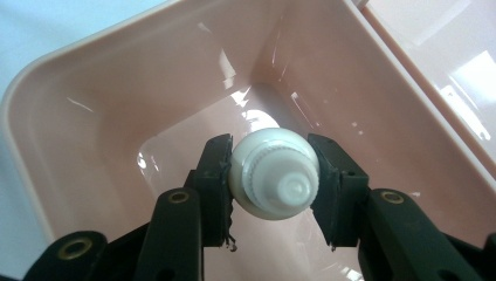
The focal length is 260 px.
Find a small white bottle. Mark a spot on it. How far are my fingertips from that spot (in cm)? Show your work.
Where the fingertips would meet: pixel (267, 155), depth ≈ 11.2 cm
Small white bottle: pixel (273, 175), depth ≈ 7.5 cm
Ahead = object depth − fingertip depth = 7.5 − 11.2 = -3.7 cm
Right of the fingertips ≈ -0.1 cm
Down from the fingertips ≈ 0.4 cm
Total distance = √(ahead² + right² + down²) = √((-3.7)² + (-0.1)² + 0.4²) = 3.7 cm
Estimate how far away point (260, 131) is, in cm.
8.8
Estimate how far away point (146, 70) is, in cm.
14.6
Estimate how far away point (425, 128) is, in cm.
11.6
